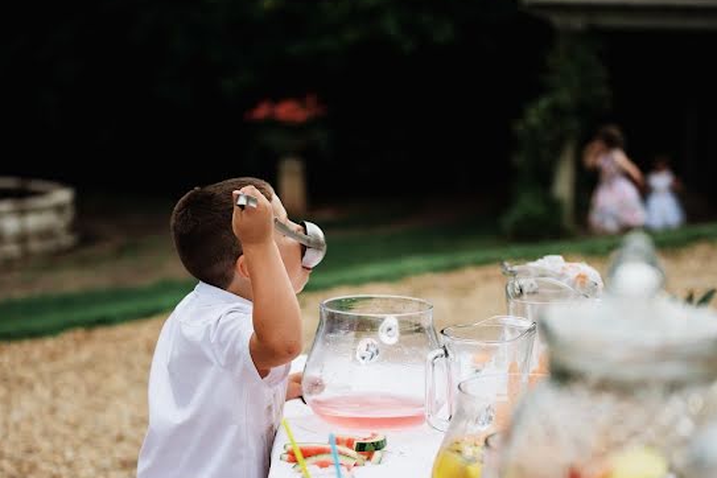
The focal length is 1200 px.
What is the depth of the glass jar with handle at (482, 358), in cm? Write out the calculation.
Edges: (426, 395), (536, 329)
Actual size ≈ 28.1 cm
Size in the image = √((536 - 426)² + (395 - 329)²) = 128 px
Distance from the camera = focal length × actual size / size in the image = 1200 × 28.1 / 128 = 263.4 cm
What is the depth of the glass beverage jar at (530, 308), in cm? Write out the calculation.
Edges: (536, 275), (536, 376)
Actual size ≈ 23.9 cm
Size in the image = 376 - 275 = 101 px
Distance from the camera = focal length × actual size / size in the image = 1200 × 23.9 / 101 = 284.0 cm
